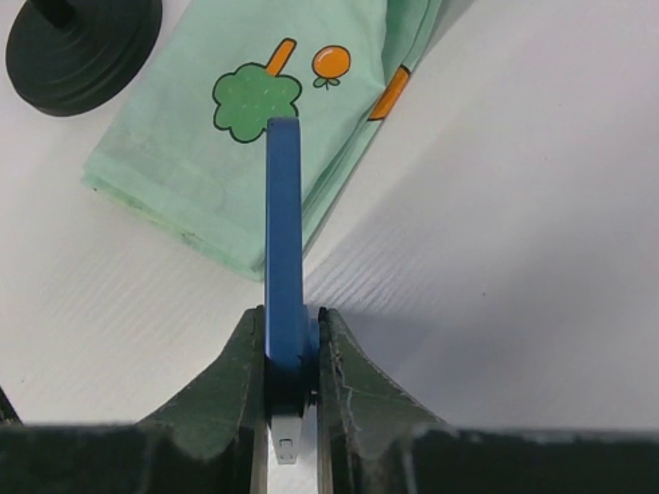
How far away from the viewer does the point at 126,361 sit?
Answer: Estimated at 0.287 meters.
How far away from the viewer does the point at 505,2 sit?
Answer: Estimated at 0.282 meters.
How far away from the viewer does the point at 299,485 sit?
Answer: Estimated at 0.241 meters.
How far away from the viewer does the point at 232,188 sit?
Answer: Estimated at 0.286 meters.
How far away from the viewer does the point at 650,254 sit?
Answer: Estimated at 0.228 meters.
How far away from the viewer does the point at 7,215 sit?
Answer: Estimated at 0.347 meters.
